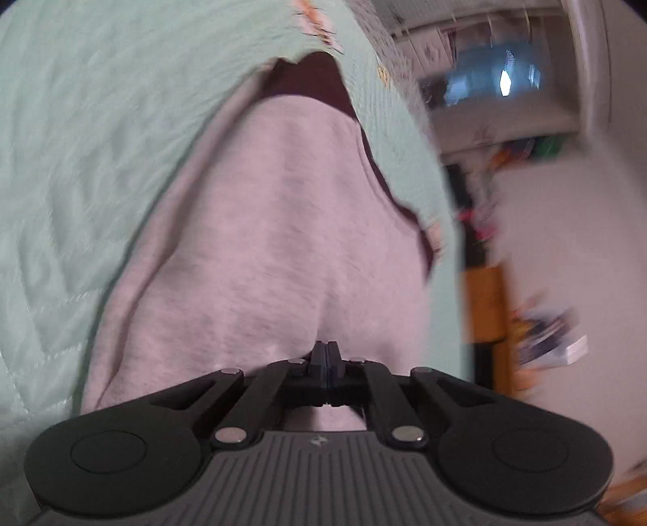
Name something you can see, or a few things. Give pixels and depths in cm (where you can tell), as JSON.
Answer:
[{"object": "mint green quilted bedspread", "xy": [81, 121], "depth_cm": 9.2}, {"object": "window", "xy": [485, 81]}, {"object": "light grey sweatshirt", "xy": [282, 226]}]

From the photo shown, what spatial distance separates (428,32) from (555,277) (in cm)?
197.8

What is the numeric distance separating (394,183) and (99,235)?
44.9 cm

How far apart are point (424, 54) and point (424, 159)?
173.5cm

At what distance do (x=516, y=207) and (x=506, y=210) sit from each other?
0.093m

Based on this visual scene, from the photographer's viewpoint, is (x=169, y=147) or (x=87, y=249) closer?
(x=87, y=249)

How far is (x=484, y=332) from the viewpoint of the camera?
4.189 ft

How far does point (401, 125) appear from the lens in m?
0.671

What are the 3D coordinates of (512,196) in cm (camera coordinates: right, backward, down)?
(155.4, -199.0, -62.7)

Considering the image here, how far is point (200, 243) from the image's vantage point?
0.108 metres

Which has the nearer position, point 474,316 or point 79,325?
point 79,325

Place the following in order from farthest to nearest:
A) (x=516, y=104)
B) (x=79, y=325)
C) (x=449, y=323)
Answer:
(x=516, y=104) → (x=449, y=323) → (x=79, y=325)

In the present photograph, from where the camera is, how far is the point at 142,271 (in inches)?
4.14

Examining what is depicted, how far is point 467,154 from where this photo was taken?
7.803 ft

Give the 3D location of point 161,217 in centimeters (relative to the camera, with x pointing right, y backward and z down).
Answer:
(-7.0, -11.9, -2.6)

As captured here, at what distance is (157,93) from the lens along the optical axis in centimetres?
13.0

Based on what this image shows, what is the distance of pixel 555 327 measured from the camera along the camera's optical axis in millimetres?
1420

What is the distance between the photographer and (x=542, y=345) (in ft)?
4.670
